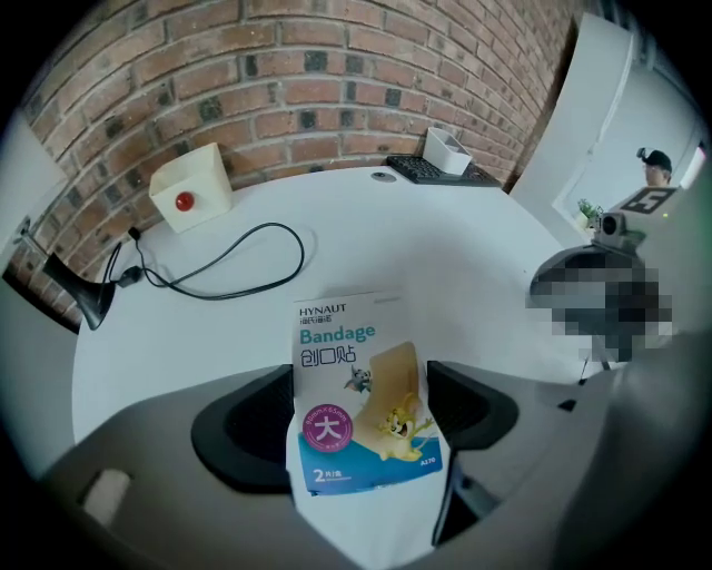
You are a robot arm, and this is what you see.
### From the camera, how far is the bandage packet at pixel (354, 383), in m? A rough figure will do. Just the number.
0.09

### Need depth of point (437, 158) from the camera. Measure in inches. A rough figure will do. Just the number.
15

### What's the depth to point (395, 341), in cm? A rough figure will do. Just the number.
10

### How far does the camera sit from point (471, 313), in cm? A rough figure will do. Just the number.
18

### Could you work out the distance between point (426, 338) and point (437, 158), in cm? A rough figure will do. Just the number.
47

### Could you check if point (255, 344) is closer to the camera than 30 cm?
yep

